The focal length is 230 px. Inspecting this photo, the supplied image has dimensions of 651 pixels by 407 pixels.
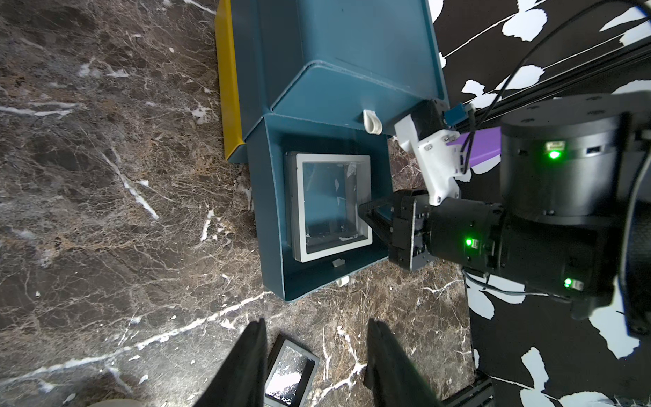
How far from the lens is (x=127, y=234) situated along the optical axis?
25.4cm

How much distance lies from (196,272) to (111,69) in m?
0.243

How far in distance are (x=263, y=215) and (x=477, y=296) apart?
2.451ft

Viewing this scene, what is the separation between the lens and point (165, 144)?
0.942 ft

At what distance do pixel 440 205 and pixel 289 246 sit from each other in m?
0.170

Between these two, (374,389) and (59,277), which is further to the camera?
(59,277)

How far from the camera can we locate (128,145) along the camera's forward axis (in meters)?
0.265

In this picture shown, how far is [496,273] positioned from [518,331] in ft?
2.145

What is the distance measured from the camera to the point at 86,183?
239 mm

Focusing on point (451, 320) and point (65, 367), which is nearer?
point (65, 367)

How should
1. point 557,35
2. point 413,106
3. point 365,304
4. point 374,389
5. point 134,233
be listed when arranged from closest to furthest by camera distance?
point 374,389 → point 413,106 → point 134,233 → point 365,304 → point 557,35

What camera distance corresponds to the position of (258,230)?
260mm

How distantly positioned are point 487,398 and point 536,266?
0.712 metres

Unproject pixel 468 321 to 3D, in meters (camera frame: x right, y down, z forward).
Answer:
(0.388, 0.300, 0.649)

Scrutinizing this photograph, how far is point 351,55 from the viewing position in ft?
0.567

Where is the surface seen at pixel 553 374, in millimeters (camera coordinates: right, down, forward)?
(544, 381, 576)

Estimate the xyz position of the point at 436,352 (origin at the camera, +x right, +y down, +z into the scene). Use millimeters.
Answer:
(251, 315, 544)

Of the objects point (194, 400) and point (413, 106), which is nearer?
point (413, 106)

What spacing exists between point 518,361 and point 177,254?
831 millimetres

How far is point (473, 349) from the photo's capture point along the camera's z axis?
0.708 meters

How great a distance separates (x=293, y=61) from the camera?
0.165 m

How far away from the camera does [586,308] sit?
14.9cm

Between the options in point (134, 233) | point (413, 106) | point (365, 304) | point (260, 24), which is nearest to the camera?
point (260, 24)
